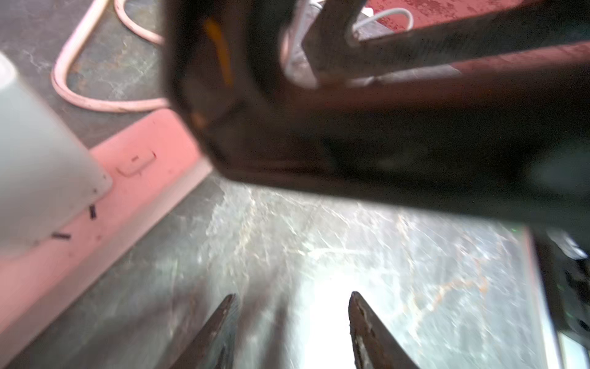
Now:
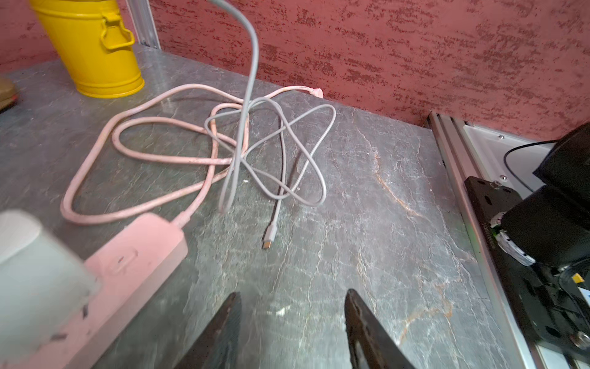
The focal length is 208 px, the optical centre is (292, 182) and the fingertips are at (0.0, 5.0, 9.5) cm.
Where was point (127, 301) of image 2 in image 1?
[146, 207]
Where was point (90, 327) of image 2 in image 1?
[100, 231]
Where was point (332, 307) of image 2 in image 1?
[368, 260]
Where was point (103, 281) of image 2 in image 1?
[113, 179]
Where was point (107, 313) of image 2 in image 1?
[121, 218]
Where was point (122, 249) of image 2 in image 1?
[135, 147]
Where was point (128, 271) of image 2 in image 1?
[145, 175]
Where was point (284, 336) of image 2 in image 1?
[316, 278]
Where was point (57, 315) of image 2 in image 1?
[55, 209]
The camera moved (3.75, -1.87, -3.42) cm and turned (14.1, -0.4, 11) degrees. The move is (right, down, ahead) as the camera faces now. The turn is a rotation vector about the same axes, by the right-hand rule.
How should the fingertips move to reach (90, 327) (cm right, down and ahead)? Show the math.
Same point in image 1: (100, 231)
Lens distortion: small
Without the rotation = (100, 231) rotated by (-14.1, 0.4, -11) degrees = (99, 331)
Parallax in x = 99 − 90 = 9 px, too small to triangulate
Depth ≈ 12.5 cm
Right of the camera ≈ -12.2 cm
Down from the camera ≈ 8.2 cm
From the fingertips = (right, down, depth) − fingertips = (-12.2, 8.2, 12.5) − (0.0, 5.0, 9.5) = (-12.2, 3.2, 3.0) cm
Between the fingers? no
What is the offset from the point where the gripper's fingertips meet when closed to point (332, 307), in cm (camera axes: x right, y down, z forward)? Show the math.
Same point in image 1: (368, 260)
Lens distortion: small
Without the rotation = (368, 260) rotated by (-14.1, 0.4, -11) degrees = (400, 306)
Parallax in x = 400 − 332 = 68 px
Pixels from centre = 400 − 292 = 108 px
Depth = (focal length × move right − pixels from centre × move ahead) / parallax = (208 × 3.75 − 108 × (-3.42)) / 68 = (780 − (-369.36)) / 68 = 1149.36 / 68 = 16.9 cm
Right of the camera ≈ 3.3 cm
Down from the camera ≈ 9.5 cm
From the fingertips = (right, down, depth) − fingertips = (3.3, 9.5, 16.9) − (0.0, 5.0, 9.5) = (3.3, 4.5, 7.4) cm
Between the fingers? no
